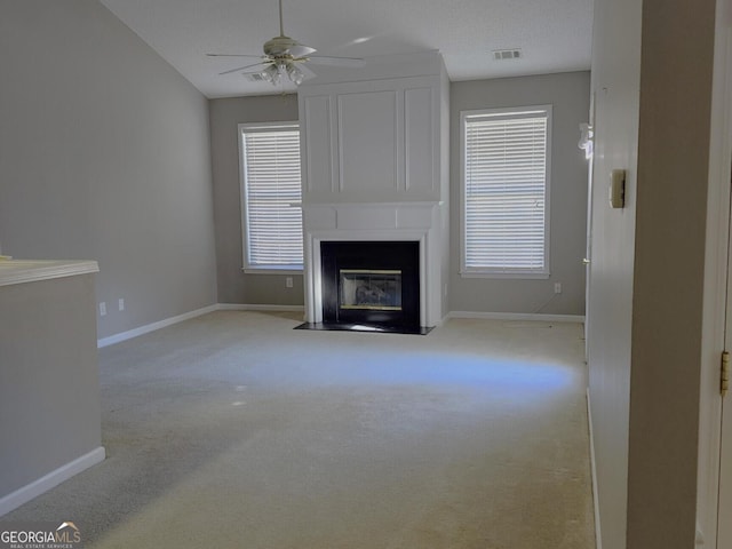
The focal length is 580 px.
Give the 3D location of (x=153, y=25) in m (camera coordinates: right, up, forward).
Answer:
(-2.13, 2.49, 5.82)

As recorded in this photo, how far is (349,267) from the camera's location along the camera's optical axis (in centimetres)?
649

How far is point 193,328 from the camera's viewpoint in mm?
6406

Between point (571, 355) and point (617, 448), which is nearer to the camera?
point (617, 448)

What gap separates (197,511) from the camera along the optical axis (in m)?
2.45

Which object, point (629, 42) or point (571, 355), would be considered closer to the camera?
point (629, 42)

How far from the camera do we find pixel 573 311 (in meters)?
6.50

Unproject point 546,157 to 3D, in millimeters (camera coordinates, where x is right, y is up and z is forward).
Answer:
(1979, 1288, 6375)

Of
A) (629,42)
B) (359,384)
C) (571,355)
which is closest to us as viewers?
(629,42)

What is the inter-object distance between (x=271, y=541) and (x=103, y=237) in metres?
4.31

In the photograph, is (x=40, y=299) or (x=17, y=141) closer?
(x=40, y=299)

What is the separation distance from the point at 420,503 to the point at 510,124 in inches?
197

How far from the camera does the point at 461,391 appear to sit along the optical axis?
13.2ft

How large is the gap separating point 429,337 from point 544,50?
305cm

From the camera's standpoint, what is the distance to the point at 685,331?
1141 millimetres

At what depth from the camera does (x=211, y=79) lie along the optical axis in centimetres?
688

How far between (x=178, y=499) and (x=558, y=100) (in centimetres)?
553

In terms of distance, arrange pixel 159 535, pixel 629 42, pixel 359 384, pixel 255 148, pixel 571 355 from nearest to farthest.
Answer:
1. pixel 629 42
2. pixel 159 535
3. pixel 359 384
4. pixel 571 355
5. pixel 255 148

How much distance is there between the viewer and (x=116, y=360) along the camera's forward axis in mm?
5062

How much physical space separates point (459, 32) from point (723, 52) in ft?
15.6

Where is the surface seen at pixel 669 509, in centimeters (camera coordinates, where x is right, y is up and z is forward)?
(62, -48, 119)

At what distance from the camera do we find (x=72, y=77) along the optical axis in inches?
206

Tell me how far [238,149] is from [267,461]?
5.26 meters
